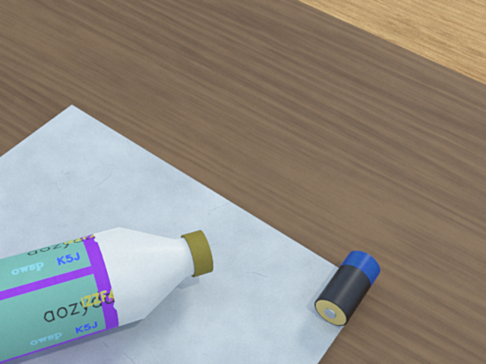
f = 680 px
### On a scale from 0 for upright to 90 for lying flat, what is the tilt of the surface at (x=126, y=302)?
24°

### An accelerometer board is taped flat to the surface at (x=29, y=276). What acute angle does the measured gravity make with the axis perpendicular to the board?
4°

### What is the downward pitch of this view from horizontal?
49°

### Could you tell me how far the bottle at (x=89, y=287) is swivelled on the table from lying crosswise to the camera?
23°

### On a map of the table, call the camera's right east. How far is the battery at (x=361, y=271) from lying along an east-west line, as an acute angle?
56°

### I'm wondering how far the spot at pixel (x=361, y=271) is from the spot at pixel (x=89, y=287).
7.3 inches

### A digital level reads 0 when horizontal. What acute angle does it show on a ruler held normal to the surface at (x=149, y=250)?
61°

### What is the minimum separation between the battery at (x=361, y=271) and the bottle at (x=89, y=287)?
2.9 inches

